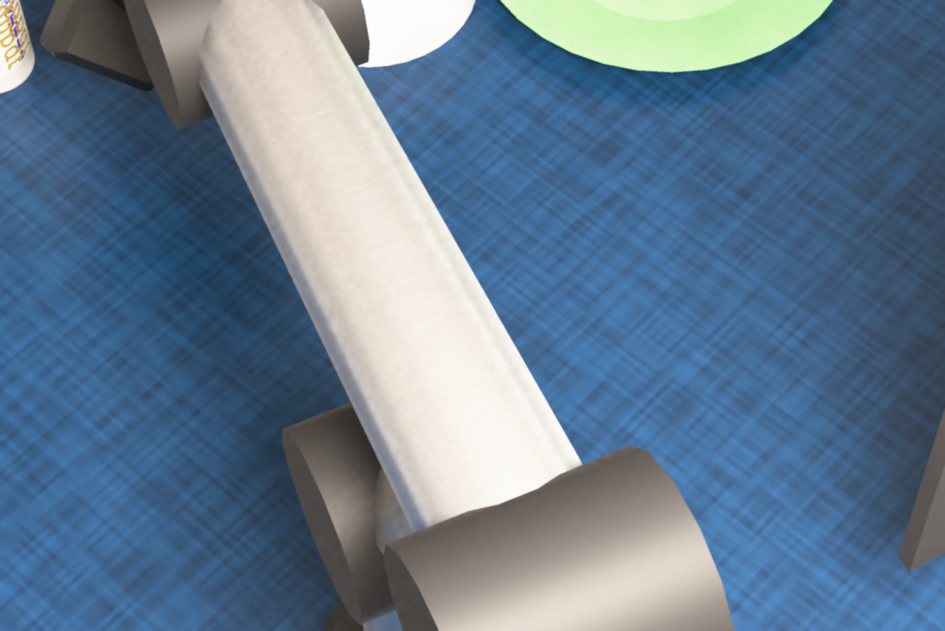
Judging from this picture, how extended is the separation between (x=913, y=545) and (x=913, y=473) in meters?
0.157

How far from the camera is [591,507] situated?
0.662 meters

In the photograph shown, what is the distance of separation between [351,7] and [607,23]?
30.4cm

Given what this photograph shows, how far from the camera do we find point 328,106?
0.828 meters

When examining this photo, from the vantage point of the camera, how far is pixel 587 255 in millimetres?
1109

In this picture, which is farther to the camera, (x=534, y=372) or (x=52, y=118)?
(x=52, y=118)

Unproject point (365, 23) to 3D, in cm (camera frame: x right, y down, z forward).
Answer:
(-4.4, -12.0, 91.0)

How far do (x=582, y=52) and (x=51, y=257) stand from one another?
29.5 centimetres

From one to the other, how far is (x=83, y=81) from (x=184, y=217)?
4.26 inches

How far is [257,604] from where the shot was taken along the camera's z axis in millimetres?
1006

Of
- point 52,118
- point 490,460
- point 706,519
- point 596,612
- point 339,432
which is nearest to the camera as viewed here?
point 596,612

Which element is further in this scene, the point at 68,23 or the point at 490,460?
the point at 68,23

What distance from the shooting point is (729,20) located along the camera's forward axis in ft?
3.873

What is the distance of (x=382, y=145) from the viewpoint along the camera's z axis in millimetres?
817

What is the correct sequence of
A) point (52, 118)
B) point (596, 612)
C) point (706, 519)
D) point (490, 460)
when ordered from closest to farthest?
point (596, 612) → point (490, 460) → point (706, 519) → point (52, 118)

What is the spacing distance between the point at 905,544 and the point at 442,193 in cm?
34.3

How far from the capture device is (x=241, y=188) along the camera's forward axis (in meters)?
1.136

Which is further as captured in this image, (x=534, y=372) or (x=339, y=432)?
(x=534, y=372)

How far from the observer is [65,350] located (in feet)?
3.553

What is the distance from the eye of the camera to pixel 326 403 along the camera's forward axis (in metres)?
1.064

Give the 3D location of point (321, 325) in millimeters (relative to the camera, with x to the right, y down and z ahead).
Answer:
(-53, 4, 778)

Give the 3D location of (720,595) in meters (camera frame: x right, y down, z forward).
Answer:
(0.074, 0.083, 0.656)

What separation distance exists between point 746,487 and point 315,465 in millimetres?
309
